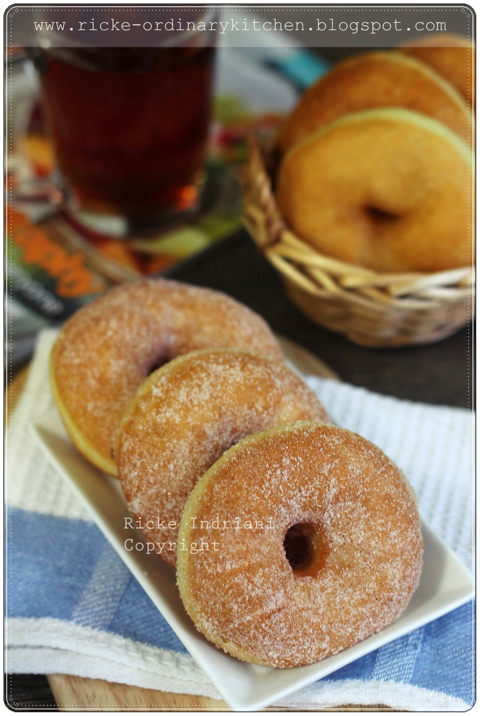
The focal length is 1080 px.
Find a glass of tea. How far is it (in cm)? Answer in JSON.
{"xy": [129, 125], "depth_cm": 49.8}
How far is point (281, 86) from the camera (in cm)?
64.2
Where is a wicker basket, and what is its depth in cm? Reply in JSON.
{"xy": [353, 284], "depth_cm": 46.0}
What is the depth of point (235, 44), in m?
0.658
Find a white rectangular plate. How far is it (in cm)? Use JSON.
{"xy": [167, 597], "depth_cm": 37.3}
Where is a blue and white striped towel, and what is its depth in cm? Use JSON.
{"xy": [134, 634], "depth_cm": 39.4}
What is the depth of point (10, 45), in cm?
48.9
